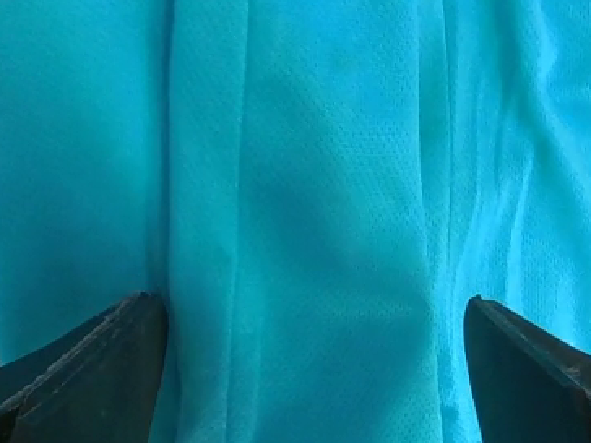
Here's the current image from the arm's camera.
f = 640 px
Input: Could you estimate how far pixel column 75, row 5 is from the camera? Report lengths in inches.
Output: I'd estimate 5.2 in.
Input: Tell me how far into the scene pixel column 379, row 72 sits, measured from the camera. Report lengths in inches.
Output: Pixel column 379, row 72 sits about 5.9 in away.
Input: Report the depth value at pixel column 185, row 98. Report lengths in inches.
Output: Estimated at 5.5 in.
